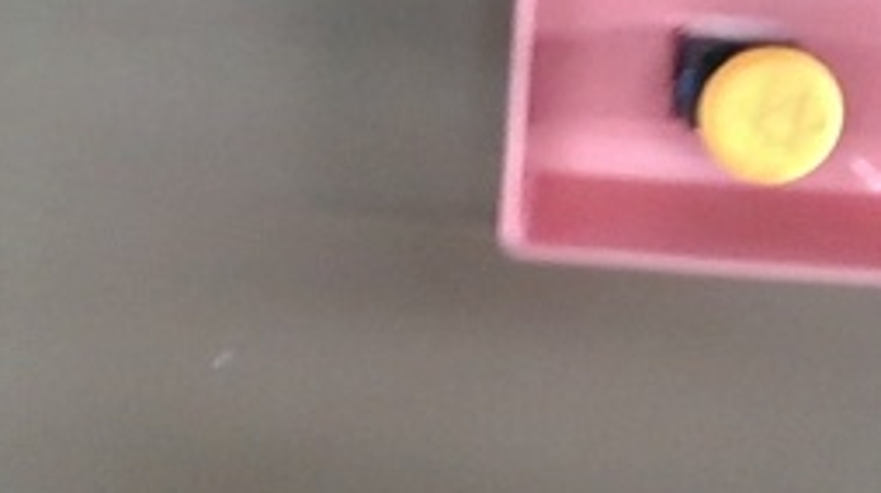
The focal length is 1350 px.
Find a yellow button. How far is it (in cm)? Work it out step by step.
Location: (768, 116)
Endpoints: (698, 116), (841, 116)
Apparent span = 841 - 698 = 143 px
Actual span: about 3.9 cm
Distance = focal length * actual span / apparent span = 1350 * 3.9 / 143 = 36.8 cm
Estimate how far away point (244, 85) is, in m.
0.466
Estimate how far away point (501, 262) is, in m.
0.470
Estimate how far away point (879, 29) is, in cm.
44.4
